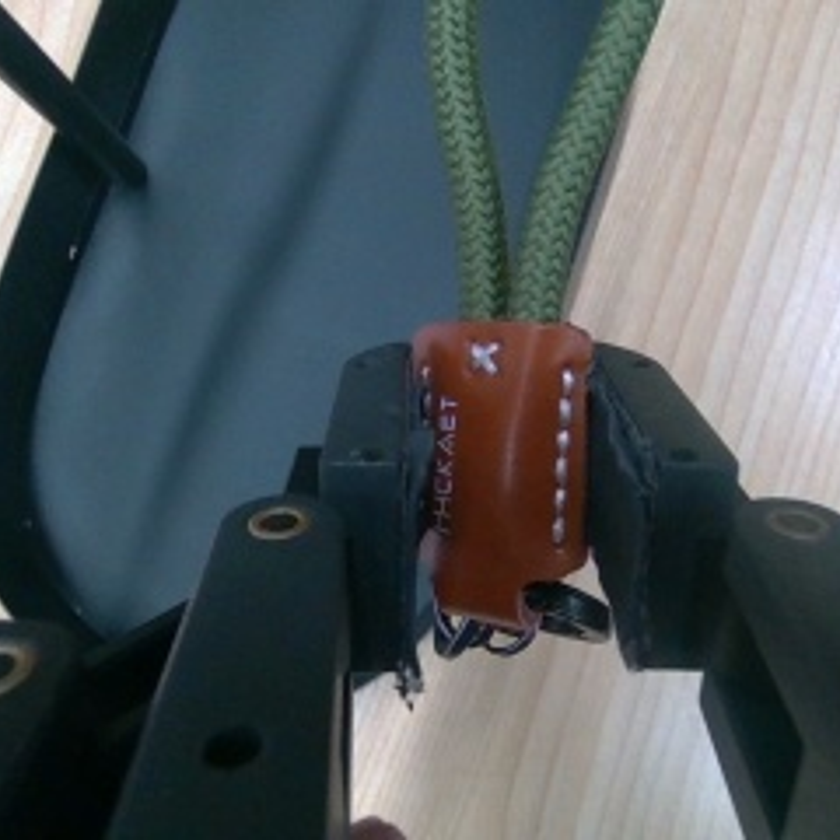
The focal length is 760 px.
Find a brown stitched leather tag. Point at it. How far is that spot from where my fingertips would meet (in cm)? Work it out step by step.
Where the fingertips would meet: pixel (481, 387), depth: about 10.8 cm
Brown stitched leather tag: pixel (502, 369), depth: about 9.5 cm
Ahead = object depth - fingertip depth = 9.5 - 10.8 = -1.3 cm
Right of the fingertips: about 0.2 cm
Down from the fingertips: about -0.2 cm
Distance = sqrt(ahead^2 + right^2 + down^2) = sqrt((-1.3)^2 + 0.2^2 + (-0.2)^2) = 1.3 cm
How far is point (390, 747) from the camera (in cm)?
23.8
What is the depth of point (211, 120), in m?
0.25
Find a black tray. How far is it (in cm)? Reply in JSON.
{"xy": [197, 288], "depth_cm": 24.4}
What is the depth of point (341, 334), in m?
0.24
